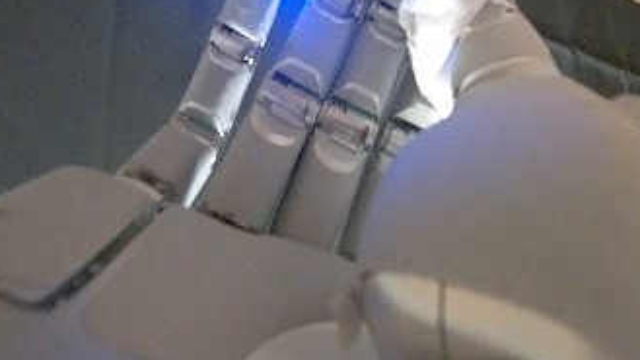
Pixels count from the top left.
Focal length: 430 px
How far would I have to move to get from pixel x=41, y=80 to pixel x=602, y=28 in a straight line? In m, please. As the crow flies, pixel x=41, y=80 to pixel x=602, y=28 is 0.649 m.
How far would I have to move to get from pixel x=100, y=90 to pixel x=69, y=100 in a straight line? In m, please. As the crow flies, pixel x=100, y=90 to pixel x=69, y=100 is 0.039 m.
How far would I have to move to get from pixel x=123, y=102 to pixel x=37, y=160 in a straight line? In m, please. As the crow flies, pixel x=123, y=102 to pixel x=37, y=160 is 0.134 m.
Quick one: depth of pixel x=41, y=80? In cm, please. Pixel x=41, y=80 lies at roughly 48.8 cm from the camera.
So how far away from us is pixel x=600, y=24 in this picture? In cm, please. The range from the camera to pixel x=600, y=24 is 48.6 cm.
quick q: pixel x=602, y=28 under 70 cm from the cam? yes
